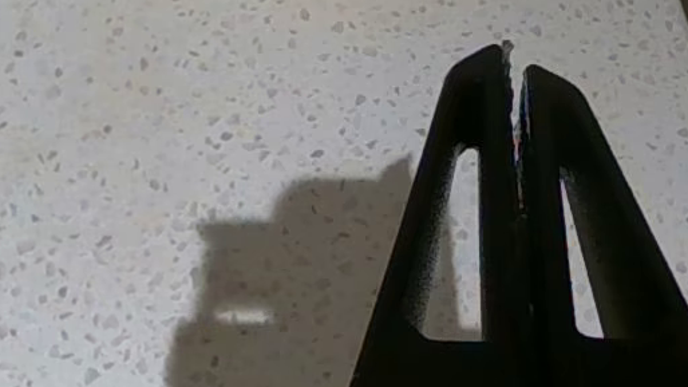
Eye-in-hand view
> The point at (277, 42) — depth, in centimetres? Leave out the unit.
29.7
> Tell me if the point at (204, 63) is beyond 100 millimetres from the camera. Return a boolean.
True
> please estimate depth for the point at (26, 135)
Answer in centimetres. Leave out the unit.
28.8
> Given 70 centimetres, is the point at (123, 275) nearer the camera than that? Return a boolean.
True
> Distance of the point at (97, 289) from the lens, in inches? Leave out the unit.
10.6
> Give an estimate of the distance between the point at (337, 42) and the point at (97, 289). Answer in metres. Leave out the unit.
0.110
